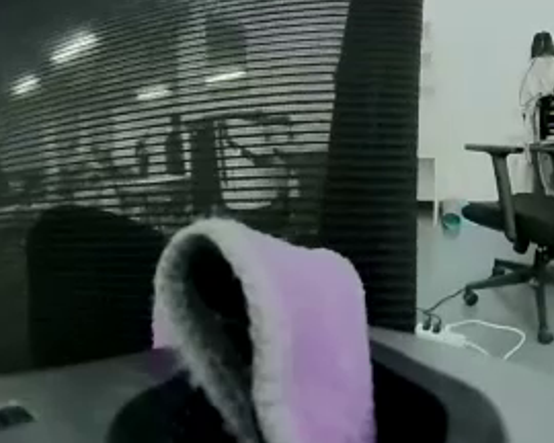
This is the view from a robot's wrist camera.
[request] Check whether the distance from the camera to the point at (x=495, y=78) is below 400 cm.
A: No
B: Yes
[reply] B
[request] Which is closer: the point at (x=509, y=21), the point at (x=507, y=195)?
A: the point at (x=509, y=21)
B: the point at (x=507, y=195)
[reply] B
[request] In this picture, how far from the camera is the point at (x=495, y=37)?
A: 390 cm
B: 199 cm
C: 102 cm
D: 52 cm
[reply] B
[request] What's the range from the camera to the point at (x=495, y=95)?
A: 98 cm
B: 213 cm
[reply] B
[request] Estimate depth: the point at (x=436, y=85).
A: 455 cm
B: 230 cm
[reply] B
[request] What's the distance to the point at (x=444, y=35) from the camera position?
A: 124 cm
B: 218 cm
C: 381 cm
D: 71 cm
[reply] B
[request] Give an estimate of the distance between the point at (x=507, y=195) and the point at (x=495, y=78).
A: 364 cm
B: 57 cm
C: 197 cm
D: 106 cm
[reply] C
